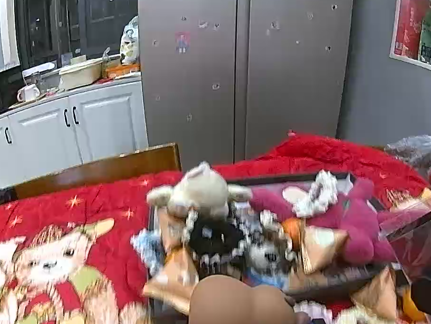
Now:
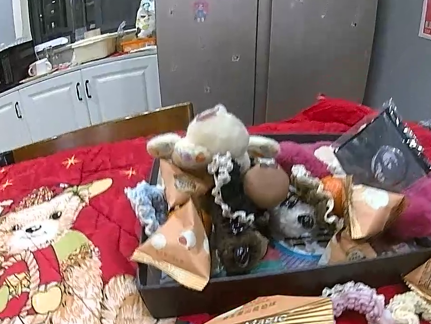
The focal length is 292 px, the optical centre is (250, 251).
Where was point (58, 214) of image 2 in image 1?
[71, 252]
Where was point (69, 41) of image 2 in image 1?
[56, 66]
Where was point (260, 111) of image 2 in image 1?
[240, 138]
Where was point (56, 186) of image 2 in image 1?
[65, 225]
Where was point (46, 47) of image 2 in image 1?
[34, 73]
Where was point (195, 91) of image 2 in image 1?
[178, 120]
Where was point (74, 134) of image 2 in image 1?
[72, 170]
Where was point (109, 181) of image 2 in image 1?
[111, 221]
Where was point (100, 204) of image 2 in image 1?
[107, 244]
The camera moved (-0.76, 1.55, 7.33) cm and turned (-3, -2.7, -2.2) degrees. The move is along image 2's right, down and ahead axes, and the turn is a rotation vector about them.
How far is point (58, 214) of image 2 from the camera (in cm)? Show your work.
Match in image 1: (71, 252)
Lens distortion: too large to triangulate
Depth by eye ≈ 27.4 cm
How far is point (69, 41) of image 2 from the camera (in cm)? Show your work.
Match in image 1: (56, 66)
Lens distortion: too large to triangulate
Depth by eye ≈ 122.4 cm
